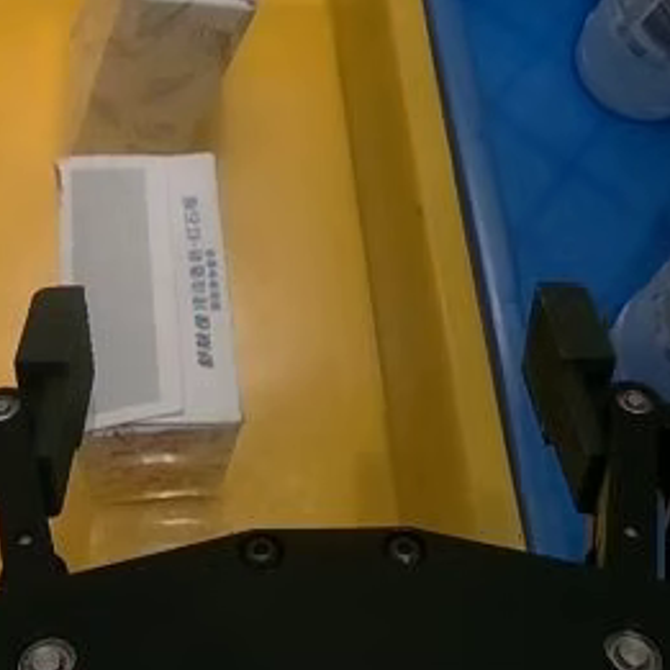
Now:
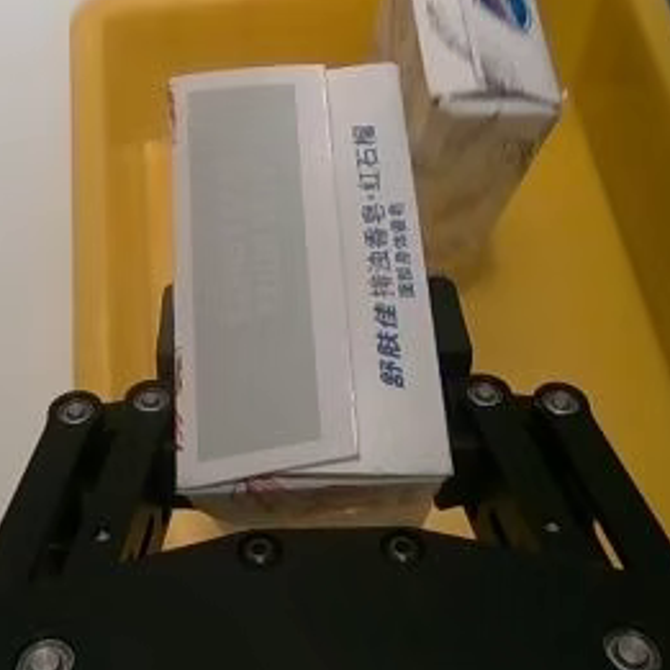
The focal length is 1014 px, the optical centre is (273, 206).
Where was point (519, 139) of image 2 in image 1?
[216, 31]
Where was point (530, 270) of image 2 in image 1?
[253, 158]
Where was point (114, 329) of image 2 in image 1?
out of view
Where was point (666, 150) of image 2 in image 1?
[382, 56]
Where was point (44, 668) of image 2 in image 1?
on the gripper
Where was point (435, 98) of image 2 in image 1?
out of view
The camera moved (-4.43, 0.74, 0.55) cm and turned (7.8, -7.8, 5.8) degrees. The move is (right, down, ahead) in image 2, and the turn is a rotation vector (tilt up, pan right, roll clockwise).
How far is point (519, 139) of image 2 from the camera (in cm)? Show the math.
Match in image 1: (216, 31)
Lens distortion: small
With the camera's turn undone = (216, 31) rotated by (-7.8, 7.8, -5.8) degrees = (344, 170)
Shift in x = 344 - 519 = -175 px
Pixels from centre = 344 - 273 = 71 px
Depth = (focal length × move right - pixels from centre × move ahead) / shift = (1014 × (-4.43) - 71 × 0.55) / (-175) = (-4492.02 - 39.05) / (-175) = -4531.07 / (-175) = 25.9 cm
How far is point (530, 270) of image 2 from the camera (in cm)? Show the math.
Match in image 1: (253, 158)
Lens distortion: small
With the camera's turn undone = (253, 158) rotated by (-7.8, 7.8, -5.8) degrees = (394, 292)
Shift in x = 394 - 530 = -136 px
Pixels from centre = 394 - 273 = 121 px
Depth = (focal length × move right - pixels from centre × move ahead) / shift = (1014 × (-4.43) - 121 × 0.55) / (-136) = (-4492.02 - 66.55) / (-136) = -4558.57 / (-136) = 33.5 cm
